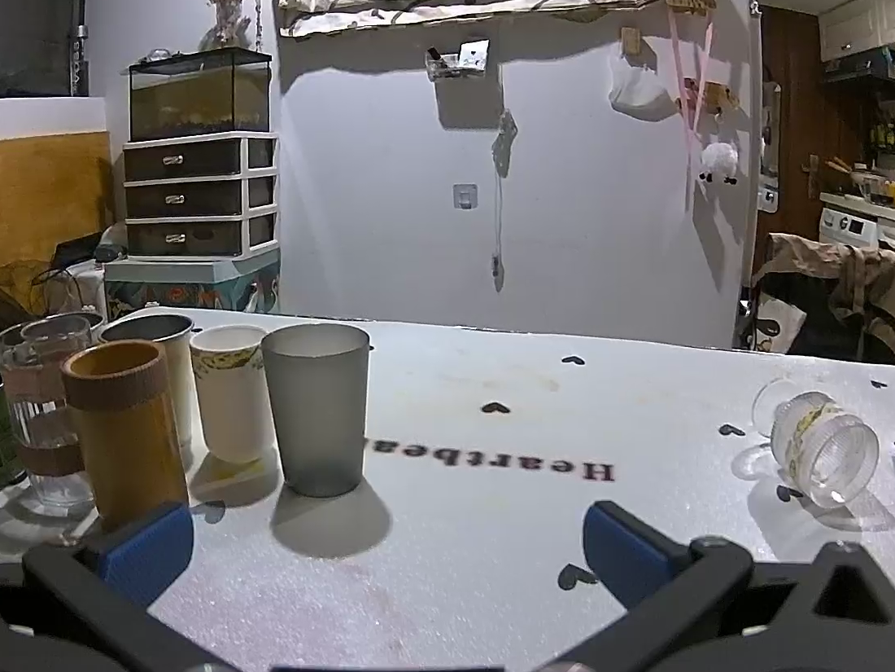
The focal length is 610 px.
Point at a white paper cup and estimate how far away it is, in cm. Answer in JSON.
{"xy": [224, 354], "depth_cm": 42.0}
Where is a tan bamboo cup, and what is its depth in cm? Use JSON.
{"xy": [115, 384], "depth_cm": 32.8}
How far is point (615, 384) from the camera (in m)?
0.605
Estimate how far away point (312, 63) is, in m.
1.308
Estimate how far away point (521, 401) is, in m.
0.574
